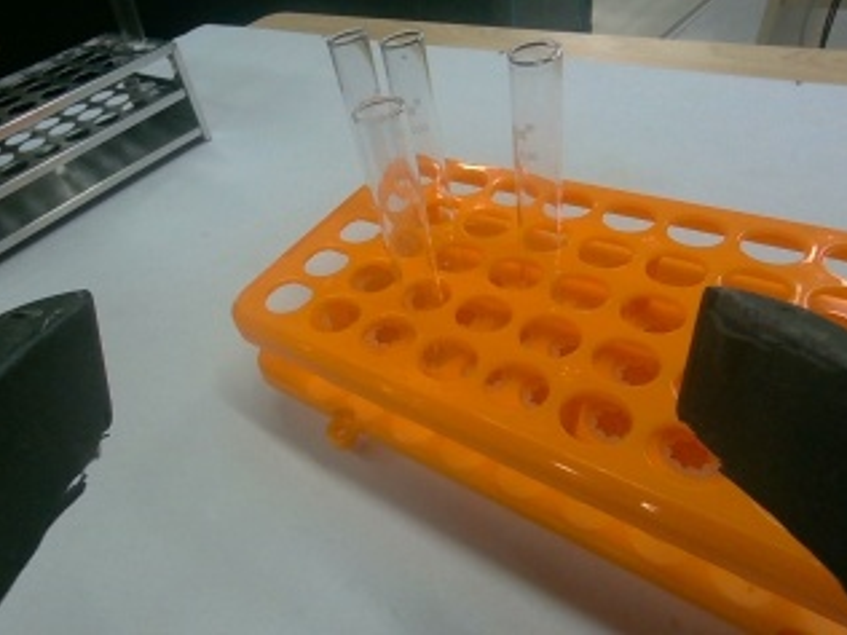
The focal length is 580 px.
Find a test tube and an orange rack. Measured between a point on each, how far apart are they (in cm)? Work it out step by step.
Test tube: pixel (537, 54), depth: about 16.6 cm
Orange rack: pixel (510, 379), depth: about 17.1 cm
Difference across the image: about 9.4 cm
Depth difference = 17.1 - 16.6 = 0.5 cm
Distance = sqrt(difference across the image^2 + depth difference^2) = sqrt(9.4^2 + 0.5^2) = 9.4 cm
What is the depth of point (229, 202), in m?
0.372
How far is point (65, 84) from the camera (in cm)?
37.6
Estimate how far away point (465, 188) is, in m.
0.264
